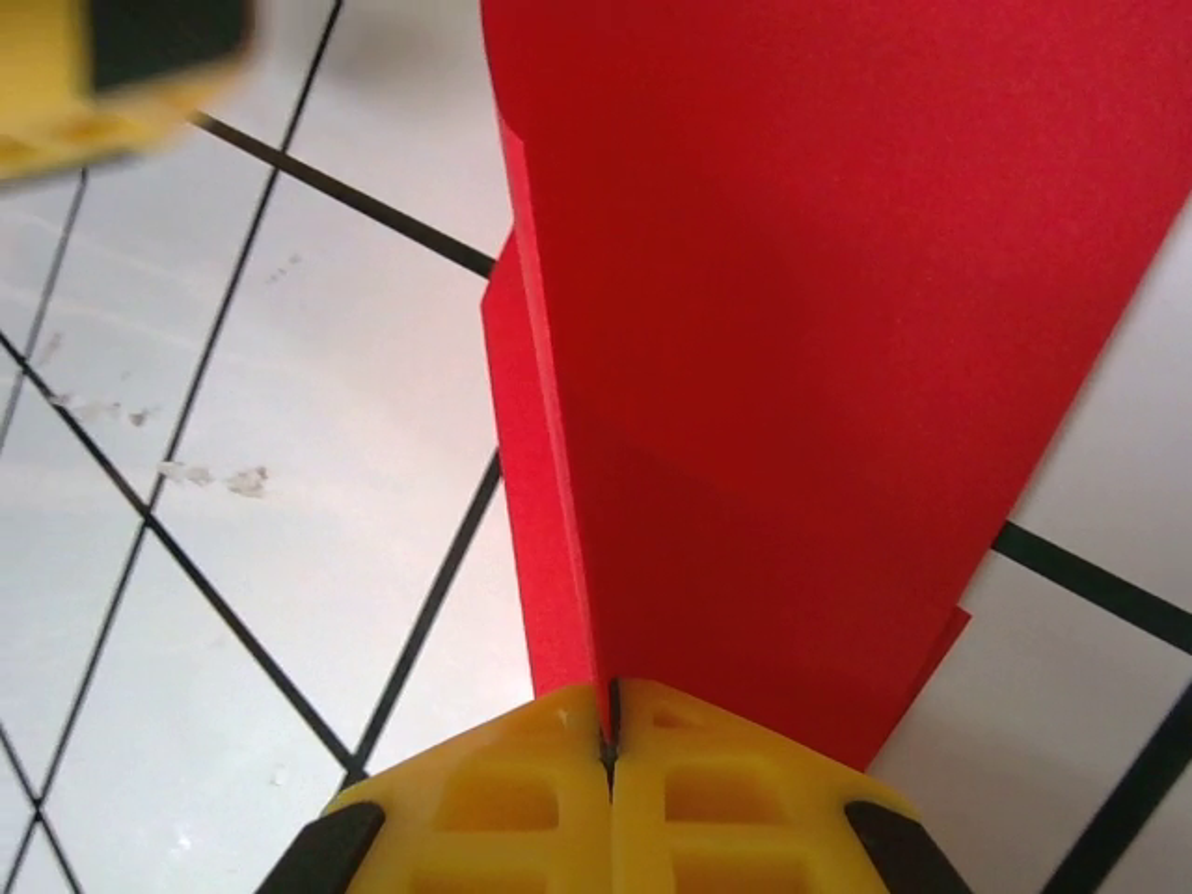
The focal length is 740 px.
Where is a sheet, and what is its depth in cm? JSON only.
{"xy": [801, 336], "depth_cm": 10.1}
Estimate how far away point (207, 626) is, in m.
0.177
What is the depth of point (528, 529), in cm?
12.8
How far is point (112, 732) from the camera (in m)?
0.197
